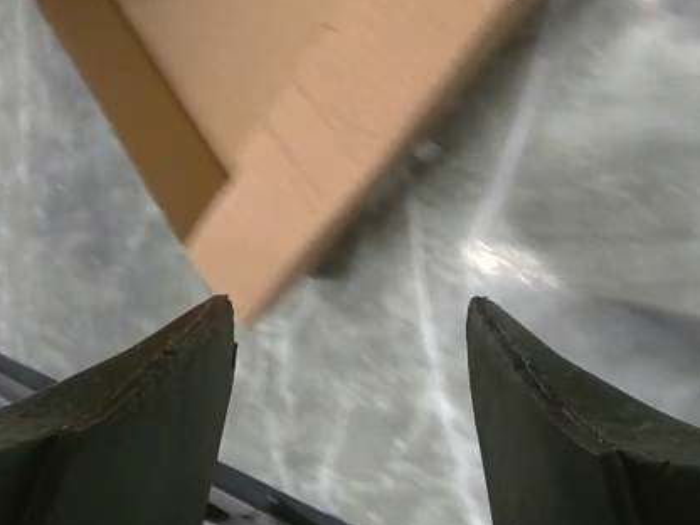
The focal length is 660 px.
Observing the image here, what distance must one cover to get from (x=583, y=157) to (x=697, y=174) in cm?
2.6

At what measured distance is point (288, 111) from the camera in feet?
0.547

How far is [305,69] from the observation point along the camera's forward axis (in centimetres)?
16.0

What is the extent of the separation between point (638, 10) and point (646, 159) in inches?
1.27

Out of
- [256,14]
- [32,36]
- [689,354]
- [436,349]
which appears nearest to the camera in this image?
[689,354]

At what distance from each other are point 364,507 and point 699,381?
12.9 centimetres

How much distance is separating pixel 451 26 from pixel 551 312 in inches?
3.05

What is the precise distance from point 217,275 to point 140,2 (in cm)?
13.5

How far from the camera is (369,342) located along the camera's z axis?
8.49 inches

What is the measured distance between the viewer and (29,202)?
37.8cm

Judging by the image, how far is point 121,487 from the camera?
0.087m

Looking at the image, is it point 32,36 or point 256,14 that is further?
point 32,36

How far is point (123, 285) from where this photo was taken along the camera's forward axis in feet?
1.056

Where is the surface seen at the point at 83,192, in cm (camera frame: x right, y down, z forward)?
(-13.2, -3.5, 33.0)

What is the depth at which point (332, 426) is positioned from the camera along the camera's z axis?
238 millimetres

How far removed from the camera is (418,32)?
13.7cm

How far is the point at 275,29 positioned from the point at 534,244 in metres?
0.112

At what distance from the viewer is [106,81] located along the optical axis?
9.66 inches

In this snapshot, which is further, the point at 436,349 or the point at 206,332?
the point at 436,349

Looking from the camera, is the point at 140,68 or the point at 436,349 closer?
the point at 436,349

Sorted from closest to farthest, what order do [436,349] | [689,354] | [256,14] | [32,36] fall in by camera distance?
1. [689,354]
2. [436,349]
3. [256,14]
4. [32,36]

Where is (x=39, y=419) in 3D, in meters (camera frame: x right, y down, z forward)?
(-0.038, 0.019, 0.082)

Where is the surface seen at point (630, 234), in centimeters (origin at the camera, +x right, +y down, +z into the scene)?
(6.5, -0.6, 15.0)
